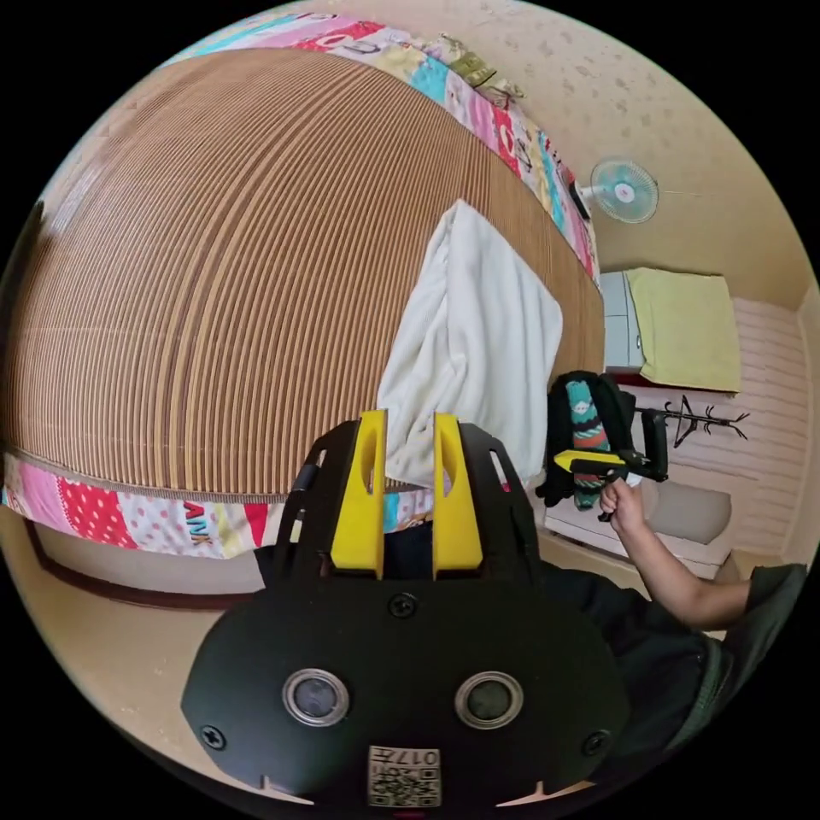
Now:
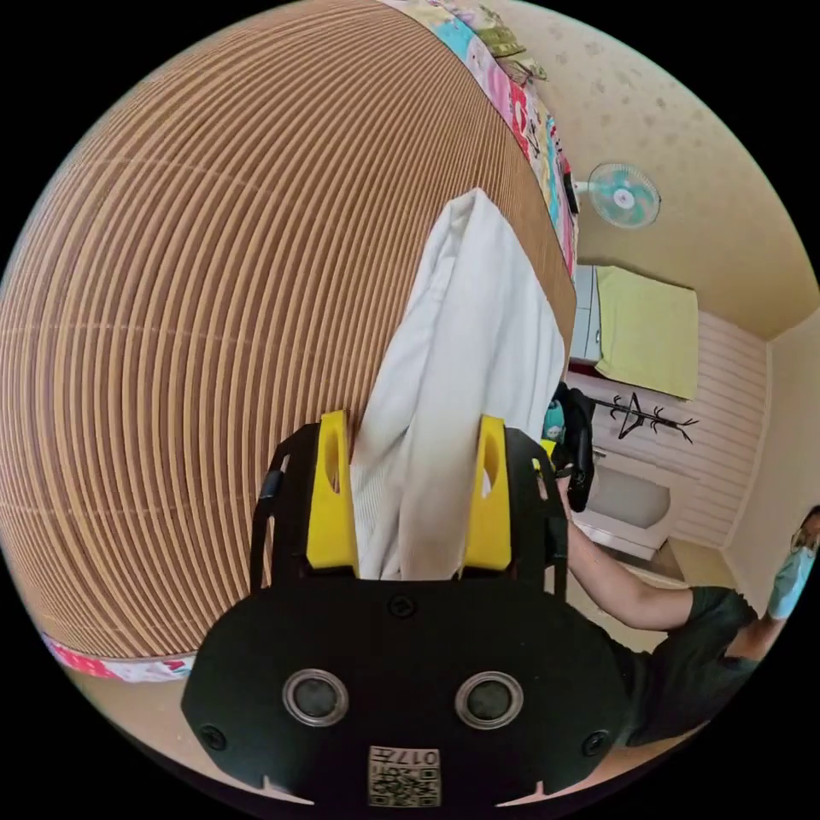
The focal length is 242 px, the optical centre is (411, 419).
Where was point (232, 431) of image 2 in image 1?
[299, 298]
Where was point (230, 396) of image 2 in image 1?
[302, 280]
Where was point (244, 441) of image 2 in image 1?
[305, 304]
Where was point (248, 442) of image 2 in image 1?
[307, 306]
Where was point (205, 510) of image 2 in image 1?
[271, 336]
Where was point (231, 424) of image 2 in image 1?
[300, 294]
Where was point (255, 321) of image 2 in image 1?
[319, 253]
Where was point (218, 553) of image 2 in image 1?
[267, 370]
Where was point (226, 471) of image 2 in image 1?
[291, 317]
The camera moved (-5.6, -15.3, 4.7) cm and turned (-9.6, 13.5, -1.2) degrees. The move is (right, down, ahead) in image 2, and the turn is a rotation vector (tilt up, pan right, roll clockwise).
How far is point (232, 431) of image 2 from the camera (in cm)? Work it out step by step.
Match in image 1: (299, 298)
Lens distortion: too large to triangulate
Depth: about 10.1 cm
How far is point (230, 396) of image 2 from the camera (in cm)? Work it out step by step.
Match in image 1: (302, 280)
Lens distortion: too large to triangulate
Depth: about 9.6 cm
